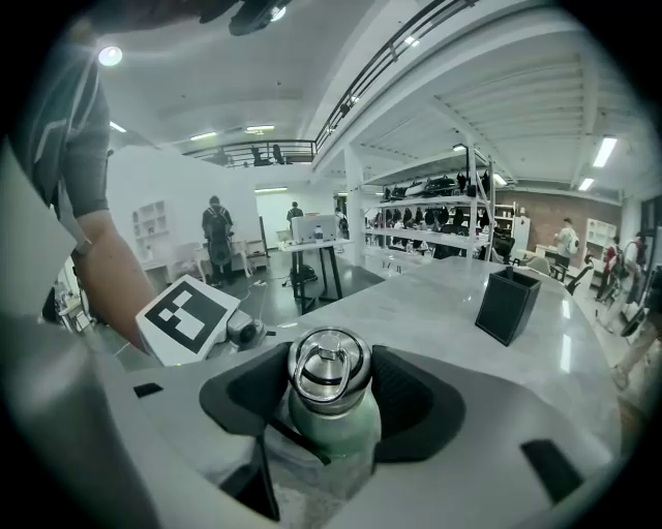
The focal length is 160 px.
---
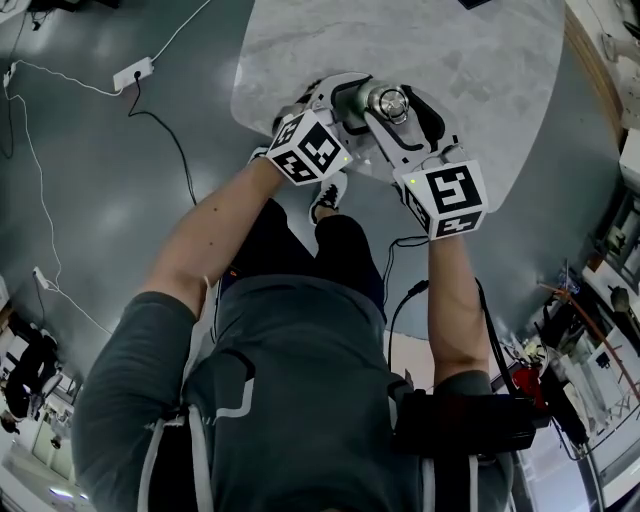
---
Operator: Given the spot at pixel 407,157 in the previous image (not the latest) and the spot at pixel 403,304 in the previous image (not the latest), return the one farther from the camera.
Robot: the spot at pixel 407,157 in the previous image (not the latest)
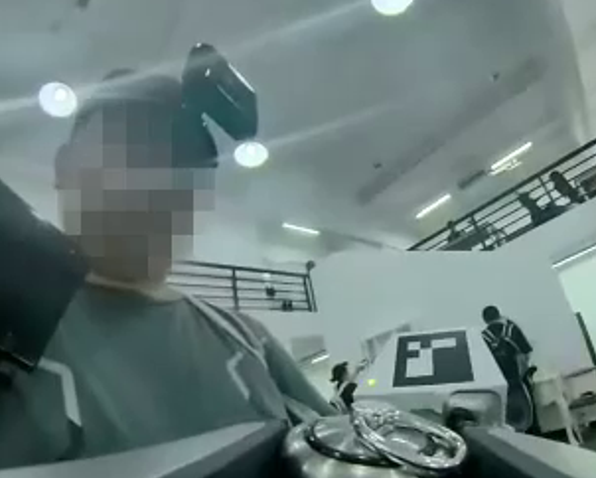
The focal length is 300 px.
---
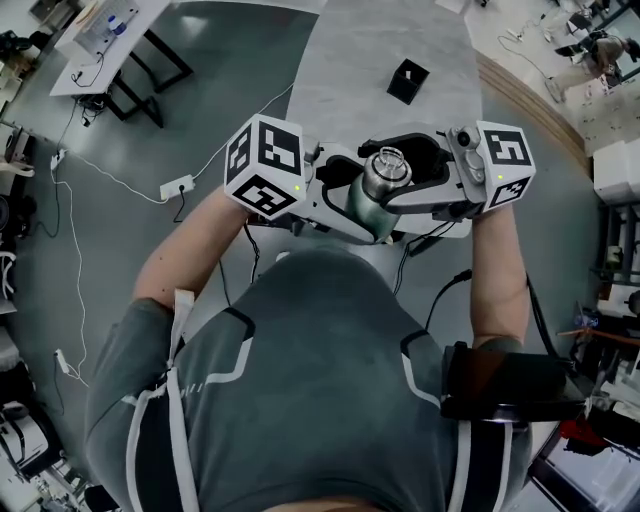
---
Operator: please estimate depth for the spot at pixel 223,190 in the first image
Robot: 2.69 m
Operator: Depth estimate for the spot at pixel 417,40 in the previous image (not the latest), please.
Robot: 3.68 m
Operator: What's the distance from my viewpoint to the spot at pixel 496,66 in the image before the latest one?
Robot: 3.96 m
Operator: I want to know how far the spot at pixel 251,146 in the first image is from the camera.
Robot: 3.92 m
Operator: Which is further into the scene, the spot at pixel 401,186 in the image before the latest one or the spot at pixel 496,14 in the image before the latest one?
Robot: the spot at pixel 401,186 in the image before the latest one
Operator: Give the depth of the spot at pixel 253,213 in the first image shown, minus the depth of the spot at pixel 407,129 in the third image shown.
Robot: -2.14 m
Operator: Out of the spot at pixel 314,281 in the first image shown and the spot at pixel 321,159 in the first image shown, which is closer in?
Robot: the spot at pixel 314,281 in the first image shown
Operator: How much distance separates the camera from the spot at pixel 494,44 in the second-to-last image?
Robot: 3.61 m
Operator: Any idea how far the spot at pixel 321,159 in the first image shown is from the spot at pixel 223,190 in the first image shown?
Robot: 2.55 m
